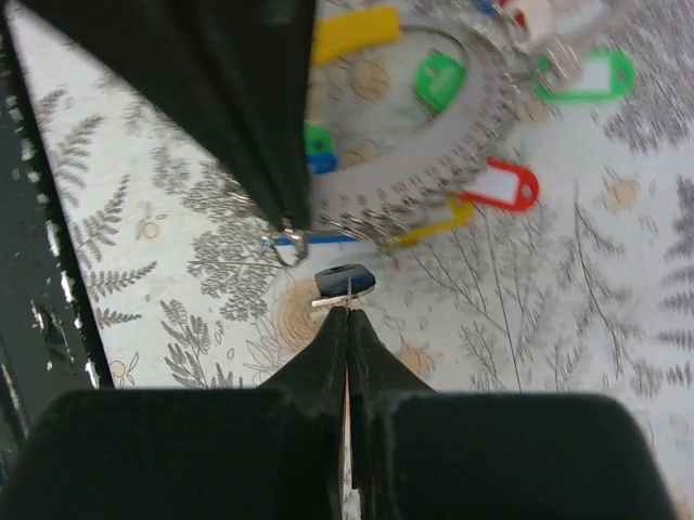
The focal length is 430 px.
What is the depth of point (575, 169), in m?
0.204
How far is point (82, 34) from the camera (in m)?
0.071
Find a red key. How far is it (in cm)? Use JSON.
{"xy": [501, 187], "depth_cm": 20.3}
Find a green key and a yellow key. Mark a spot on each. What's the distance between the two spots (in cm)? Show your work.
Green key: pixel (439, 79), depth: about 18.9 cm
Yellow key: pixel (352, 30), depth: about 18.5 cm
Gap across the image: about 4.4 cm
Depth gap = 18.9 - 18.5 = 0.4 cm
Total distance = sqrt(gap across the image^2 + depth gap^2) = sqrt(4.4^2 + 0.4^2) = 4.4 cm
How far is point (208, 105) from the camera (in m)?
0.091
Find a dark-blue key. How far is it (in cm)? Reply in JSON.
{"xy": [347, 282], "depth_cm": 15.3}
